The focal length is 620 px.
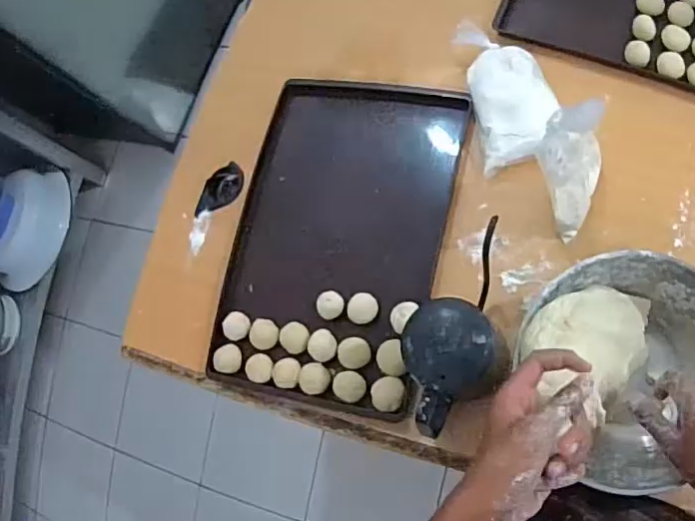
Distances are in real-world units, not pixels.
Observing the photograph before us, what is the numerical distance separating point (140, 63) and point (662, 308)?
1.608m

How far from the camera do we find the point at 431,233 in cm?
66.2

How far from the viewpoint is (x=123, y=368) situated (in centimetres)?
161.7

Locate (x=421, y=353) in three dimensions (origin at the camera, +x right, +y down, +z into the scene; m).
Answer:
(0.063, 0.079, 0.517)

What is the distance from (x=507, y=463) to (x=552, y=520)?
0.109 metres

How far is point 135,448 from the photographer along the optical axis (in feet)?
5.135

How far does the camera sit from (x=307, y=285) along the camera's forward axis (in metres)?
0.689

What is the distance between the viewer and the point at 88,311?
1677 mm

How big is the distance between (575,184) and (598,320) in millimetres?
154

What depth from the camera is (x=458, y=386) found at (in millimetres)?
512

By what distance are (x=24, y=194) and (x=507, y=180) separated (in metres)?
1.423

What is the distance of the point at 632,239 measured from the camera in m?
0.596

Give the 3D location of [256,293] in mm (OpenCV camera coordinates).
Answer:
(-106, 36, 707)

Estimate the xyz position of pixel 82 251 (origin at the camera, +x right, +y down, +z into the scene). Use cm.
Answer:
(-80.1, -4.5, 172.0)

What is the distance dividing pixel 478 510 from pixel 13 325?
1596 millimetres

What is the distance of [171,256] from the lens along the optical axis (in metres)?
0.763

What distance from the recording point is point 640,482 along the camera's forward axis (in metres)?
0.490

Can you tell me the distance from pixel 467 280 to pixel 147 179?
1.356 m
